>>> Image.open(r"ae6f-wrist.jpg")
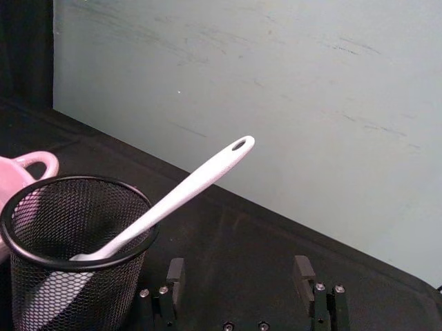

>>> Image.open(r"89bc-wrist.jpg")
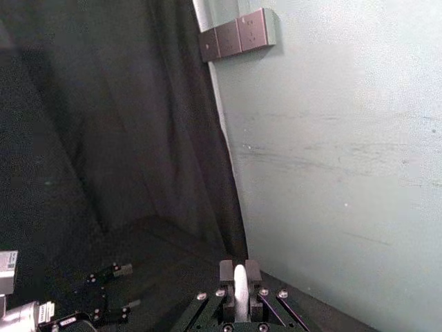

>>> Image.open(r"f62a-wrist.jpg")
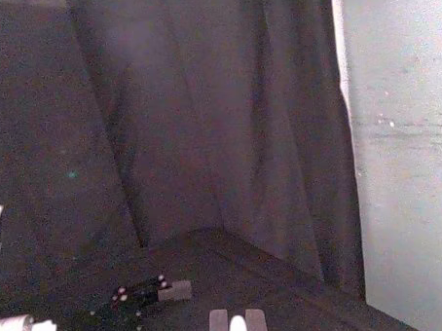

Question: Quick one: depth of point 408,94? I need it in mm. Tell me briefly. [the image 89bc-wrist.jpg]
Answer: Roughly 550 mm from the viewpoint.

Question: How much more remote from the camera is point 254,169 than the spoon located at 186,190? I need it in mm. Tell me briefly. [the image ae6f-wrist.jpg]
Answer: 573 mm more distance.

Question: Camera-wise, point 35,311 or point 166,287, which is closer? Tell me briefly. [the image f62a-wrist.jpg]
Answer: Closer: point 166,287

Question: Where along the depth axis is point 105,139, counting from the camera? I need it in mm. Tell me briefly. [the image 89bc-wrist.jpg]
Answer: 853 mm or so.

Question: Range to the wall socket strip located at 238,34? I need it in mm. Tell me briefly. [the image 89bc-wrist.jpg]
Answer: Somewhere near 749 mm.

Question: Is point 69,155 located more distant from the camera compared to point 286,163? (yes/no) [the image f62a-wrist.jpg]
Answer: No.

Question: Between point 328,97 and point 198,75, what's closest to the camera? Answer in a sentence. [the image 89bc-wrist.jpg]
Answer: Point 328,97 is closest.

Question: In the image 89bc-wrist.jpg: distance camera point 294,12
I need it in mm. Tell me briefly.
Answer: Somewhere near 655 mm.

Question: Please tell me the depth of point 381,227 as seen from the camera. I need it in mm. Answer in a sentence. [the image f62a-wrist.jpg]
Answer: Its depth is about 837 mm.

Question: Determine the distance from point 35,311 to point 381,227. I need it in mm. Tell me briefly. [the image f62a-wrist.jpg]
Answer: Estimated: 711 mm.

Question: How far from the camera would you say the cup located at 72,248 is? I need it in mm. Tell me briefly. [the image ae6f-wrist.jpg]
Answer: Roughly 227 mm from the viewpoint.

